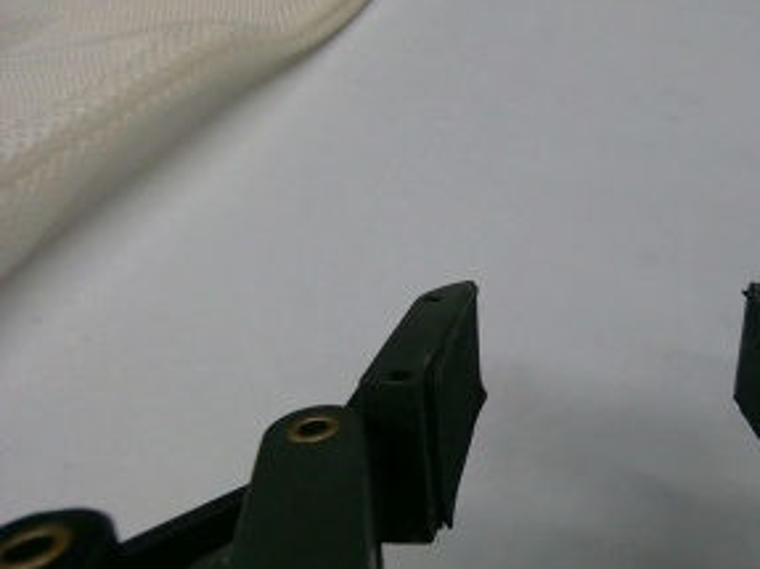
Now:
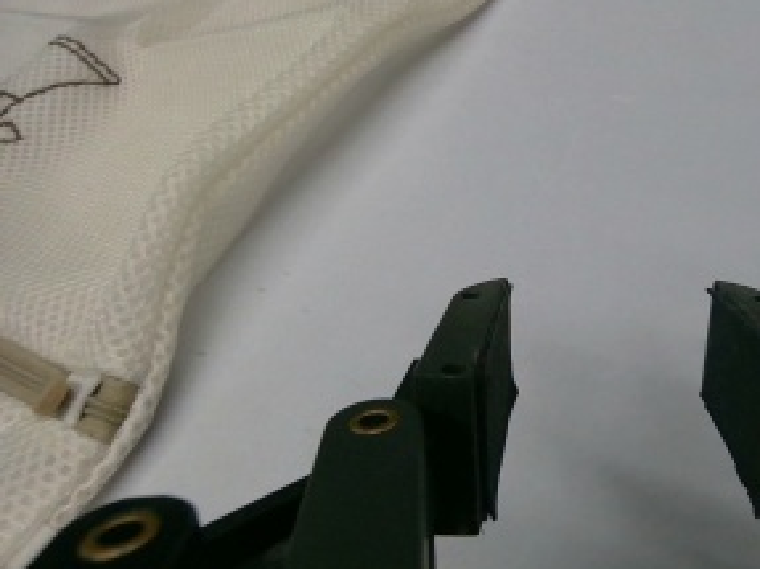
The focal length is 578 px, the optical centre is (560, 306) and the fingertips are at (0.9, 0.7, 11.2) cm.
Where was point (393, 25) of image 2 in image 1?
[214, 51]
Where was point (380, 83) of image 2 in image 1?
[204, 109]
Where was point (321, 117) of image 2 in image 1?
[127, 140]
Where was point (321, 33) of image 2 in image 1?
[130, 55]
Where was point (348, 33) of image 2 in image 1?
[159, 56]
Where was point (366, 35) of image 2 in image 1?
[181, 59]
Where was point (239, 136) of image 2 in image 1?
[12, 154]
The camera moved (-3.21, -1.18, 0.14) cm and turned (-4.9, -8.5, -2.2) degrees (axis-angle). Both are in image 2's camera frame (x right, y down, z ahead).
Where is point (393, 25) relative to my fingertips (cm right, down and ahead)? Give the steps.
In image 1: (214, 51)
Lens distortion: small
Without the rotation = (214, 51) rotated by (4.9, 8.5, 2.2) degrees = (321, 0)
Shift in x = 321 - 393 = -72 px
Pixels from centre = 321 - 560 = -239 px
Depth = (focal length × move right - pixels from centre × move ahead) / shift = (578 × (-3.21) - (-239) × 0.14) / (-72) = (-1855.38 - (-33.46)) / (-72) = -1821.92 / (-72) = 25.3 cm
Right of the camera ≈ -7.4 cm
Down from the camera ≈ -12.5 cm
Offset = (right, down, depth) - fingertips = (-7.4, -12.5, 25.3) - (0.9, 0.7, 11.2) = (-8.3, -13.2, 14.1) cm
Would closing now pinch that exact spot? no
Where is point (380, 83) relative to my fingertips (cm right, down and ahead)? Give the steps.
In image 1: (204, 109)
Lens distortion: small
Without the rotation = (204, 109) rotated by (4.9, 8.5, 2.2) degrees = (312, 58)
Shift in x = 312 - 380 = -68 px
Pixels from centre = 312 - 560 = -248 px
Depth = (focal length × move right - pixels from centre × move ahead) / shift = (578 × (-3.21) - (-248) × 0.14) / (-68) = (-1855.38 - (-34.72)) / (-68) = -1820.66 / (-68) = 26.8 cm
Right of the camera ≈ -8.5 cm
Down from the camera ≈ -10.5 cm
Offset = (right, down, depth) - fingertips = (-8.5, -10.5, 26.8) - (0.9, 0.7, 11.2) = (-9.4, -11.2, 15.6) cm
Would closing now pinch that exact spot? no
